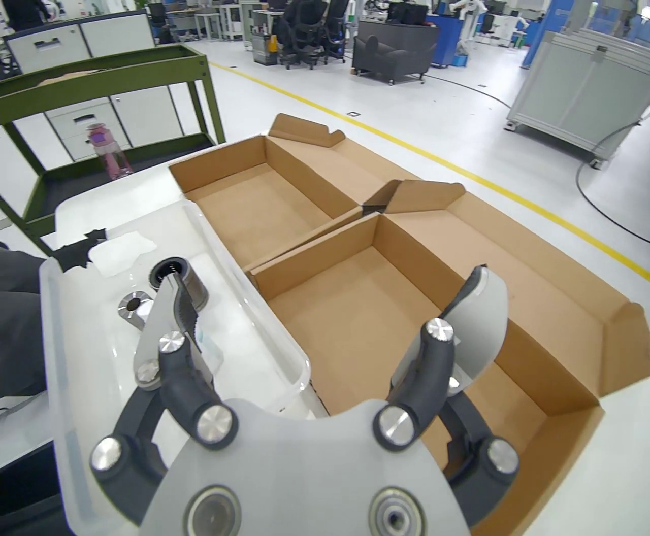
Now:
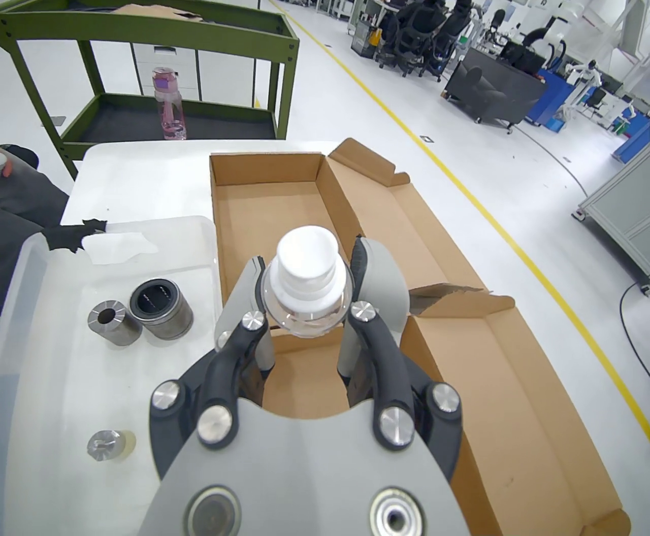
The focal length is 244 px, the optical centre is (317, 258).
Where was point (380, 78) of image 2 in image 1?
[292, 78]
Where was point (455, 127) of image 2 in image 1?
[375, 95]
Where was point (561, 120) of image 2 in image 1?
[463, 54]
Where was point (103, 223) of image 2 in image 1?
[103, 231]
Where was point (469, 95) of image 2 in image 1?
[375, 63]
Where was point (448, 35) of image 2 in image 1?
[336, 18]
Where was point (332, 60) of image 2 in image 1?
[241, 77]
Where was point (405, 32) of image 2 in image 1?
[297, 29]
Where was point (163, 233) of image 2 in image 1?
[156, 226]
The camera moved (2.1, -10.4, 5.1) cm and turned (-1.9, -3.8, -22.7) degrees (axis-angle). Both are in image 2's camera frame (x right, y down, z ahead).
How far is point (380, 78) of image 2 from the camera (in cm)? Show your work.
In image 1: (292, 78)
Lens distortion: too large to triangulate
Depth by eye ≈ 303.7 cm
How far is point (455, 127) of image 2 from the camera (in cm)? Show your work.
In image 1: (375, 95)
Lens distortion: too large to triangulate
Depth by eye ≈ 263.3 cm
